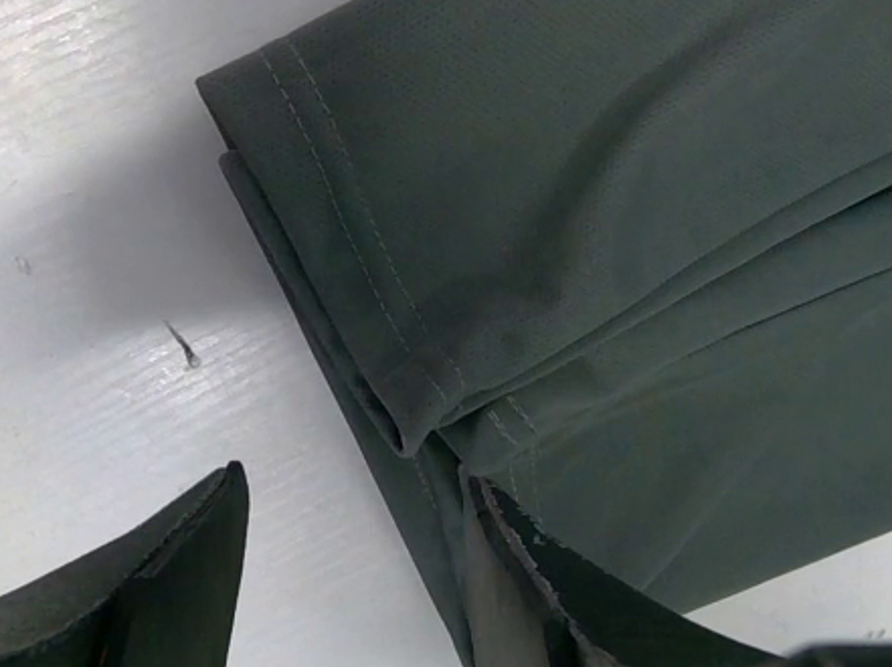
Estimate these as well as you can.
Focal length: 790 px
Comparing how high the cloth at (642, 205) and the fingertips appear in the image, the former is higher.
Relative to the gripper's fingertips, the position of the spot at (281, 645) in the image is lower.
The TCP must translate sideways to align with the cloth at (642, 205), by 68 mm to the right.
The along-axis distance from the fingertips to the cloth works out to 78 mm.
